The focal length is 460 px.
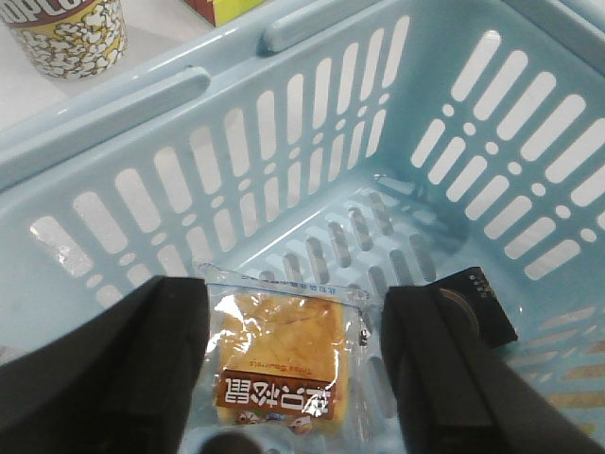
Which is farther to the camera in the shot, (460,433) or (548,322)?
(548,322)

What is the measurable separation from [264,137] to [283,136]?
0.051 ft

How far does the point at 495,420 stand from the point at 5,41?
0.51 metres

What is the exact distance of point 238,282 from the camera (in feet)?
0.95

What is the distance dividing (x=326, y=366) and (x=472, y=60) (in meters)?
0.20

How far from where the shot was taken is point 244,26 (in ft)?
0.67

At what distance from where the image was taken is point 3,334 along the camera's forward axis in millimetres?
179

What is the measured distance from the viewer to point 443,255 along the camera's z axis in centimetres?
35.6

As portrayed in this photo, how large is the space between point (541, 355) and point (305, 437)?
15.1 cm

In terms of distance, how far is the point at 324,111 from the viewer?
27.6cm

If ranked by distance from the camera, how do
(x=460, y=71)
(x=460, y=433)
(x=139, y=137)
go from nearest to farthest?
(x=460, y=433)
(x=139, y=137)
(x=460, y=71)

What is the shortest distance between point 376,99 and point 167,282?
0.755 ft

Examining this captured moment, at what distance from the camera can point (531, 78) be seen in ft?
0.83

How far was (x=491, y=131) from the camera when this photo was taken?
0.29 m

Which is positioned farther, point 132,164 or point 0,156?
point 132,164

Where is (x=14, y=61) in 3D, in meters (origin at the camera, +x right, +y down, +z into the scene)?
(-0.262, -0.131, 0.423)

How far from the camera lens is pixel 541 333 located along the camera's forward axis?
0.30 m

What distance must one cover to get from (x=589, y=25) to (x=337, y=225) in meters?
0.20

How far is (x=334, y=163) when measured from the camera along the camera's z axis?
13.19 inches

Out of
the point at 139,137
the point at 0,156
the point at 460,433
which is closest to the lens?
the point at 460,433

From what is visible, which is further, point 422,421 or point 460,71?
point 460,71

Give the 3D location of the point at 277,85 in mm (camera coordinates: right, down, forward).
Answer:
(-13, -60, 230)

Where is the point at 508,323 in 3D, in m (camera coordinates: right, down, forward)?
(0.134, 0.077, 0.305)
